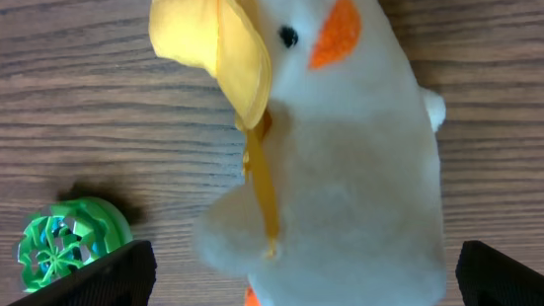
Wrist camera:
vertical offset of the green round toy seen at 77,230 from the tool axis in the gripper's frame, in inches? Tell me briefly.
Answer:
Move the gripper 0.9 inches down.
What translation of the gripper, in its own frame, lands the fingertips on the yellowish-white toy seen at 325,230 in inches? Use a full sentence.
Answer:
It needs 0.3 inches to the right, 0.6 inches up and 0.2 inches back.
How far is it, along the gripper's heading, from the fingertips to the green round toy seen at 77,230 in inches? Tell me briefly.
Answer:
Approx. 1.5 inches.
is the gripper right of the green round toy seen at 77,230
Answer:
yes
